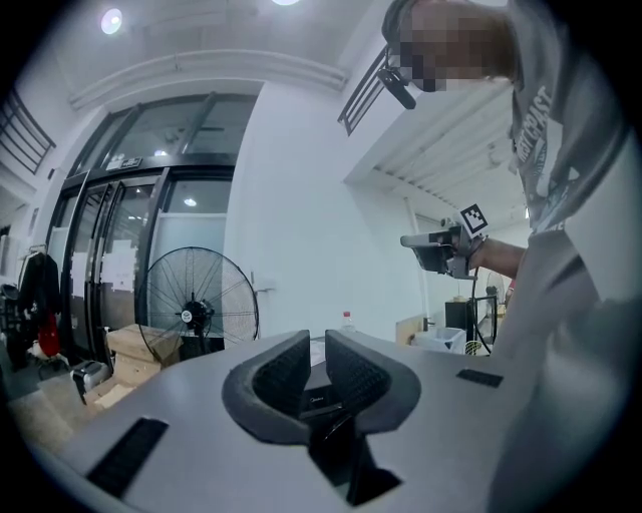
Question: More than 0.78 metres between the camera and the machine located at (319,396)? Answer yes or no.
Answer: No.

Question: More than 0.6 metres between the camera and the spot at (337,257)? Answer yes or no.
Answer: Yes.

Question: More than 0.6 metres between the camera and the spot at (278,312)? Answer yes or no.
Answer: Yes.

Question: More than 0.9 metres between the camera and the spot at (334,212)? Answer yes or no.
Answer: Yes.

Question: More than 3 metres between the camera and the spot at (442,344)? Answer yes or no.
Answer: No.

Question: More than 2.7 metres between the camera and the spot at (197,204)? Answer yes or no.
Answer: No.

